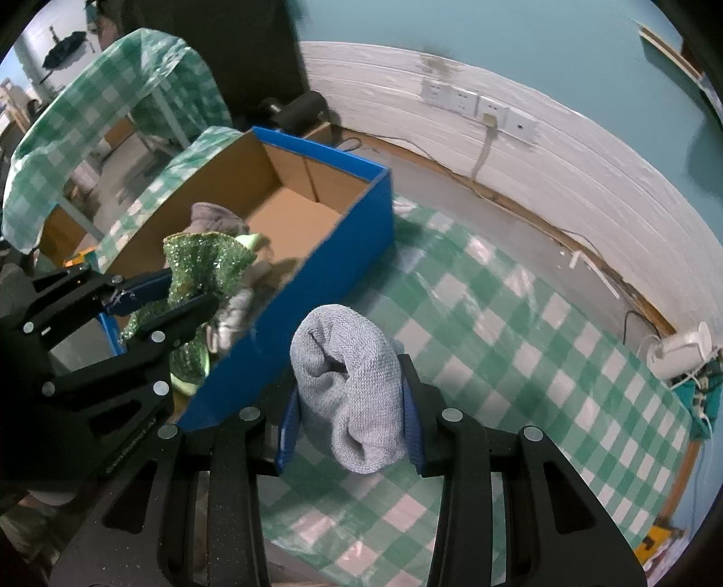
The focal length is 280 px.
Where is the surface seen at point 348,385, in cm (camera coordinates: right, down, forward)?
(0.0, 3.0, 8.8)

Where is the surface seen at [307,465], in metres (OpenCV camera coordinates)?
(-0.040, 0.166, 0.228)

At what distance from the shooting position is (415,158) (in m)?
0.875

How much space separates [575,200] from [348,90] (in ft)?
2.669

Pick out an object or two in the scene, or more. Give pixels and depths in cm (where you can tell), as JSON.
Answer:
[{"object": "cloth", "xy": [203, 267], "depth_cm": 13.8}, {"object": "green checked table", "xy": [542, 361], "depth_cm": 24.7}, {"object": "rolled grey sock", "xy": [356, 379], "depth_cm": 8.8}, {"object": "white kettle", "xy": [678, 352]}]

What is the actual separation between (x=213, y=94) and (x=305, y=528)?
2.590ft

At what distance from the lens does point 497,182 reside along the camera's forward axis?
0.728 meters

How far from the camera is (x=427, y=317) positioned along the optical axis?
0.276 m

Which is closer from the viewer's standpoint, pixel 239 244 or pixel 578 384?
pixel 239 244

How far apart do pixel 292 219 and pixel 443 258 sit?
0.206 m

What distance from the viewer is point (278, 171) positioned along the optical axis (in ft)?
1.227

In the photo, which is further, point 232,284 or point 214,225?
point 214,225

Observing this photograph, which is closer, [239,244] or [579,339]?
[239,244]

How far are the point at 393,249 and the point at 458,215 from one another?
58.3cm

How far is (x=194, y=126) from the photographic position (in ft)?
1.715

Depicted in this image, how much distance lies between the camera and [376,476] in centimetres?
22.4

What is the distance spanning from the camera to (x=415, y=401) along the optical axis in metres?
0.082

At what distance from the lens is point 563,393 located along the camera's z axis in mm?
229
